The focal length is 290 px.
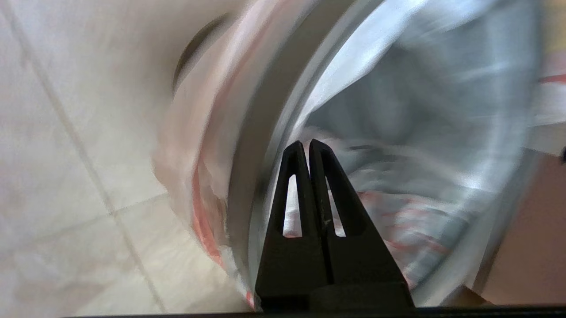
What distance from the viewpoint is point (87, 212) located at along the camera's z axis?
0.365 metres

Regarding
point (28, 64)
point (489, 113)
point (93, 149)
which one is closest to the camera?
point (489, 113)

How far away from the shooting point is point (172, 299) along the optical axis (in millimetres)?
483

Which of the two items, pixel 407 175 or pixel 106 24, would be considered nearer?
pixel 407 175

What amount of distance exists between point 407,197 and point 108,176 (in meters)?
0.349

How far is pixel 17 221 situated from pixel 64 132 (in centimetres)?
12.0

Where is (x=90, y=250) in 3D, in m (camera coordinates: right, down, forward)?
(-0.260, 0.120, 0.384)

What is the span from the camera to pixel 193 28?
35.1 centimetres

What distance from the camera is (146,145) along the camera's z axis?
37.1cm

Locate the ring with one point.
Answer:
(261, 133)

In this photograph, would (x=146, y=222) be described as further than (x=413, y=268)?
Yes

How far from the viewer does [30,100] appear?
0.981 ft

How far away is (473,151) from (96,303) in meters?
0.514

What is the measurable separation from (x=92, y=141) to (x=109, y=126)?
27mm

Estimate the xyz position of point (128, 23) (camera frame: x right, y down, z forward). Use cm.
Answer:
(-17.2, -15.6, 31.8)

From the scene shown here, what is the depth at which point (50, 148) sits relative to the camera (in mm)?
321

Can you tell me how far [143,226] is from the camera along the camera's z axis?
409mm

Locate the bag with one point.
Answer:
(398,111)

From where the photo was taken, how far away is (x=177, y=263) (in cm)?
46.1
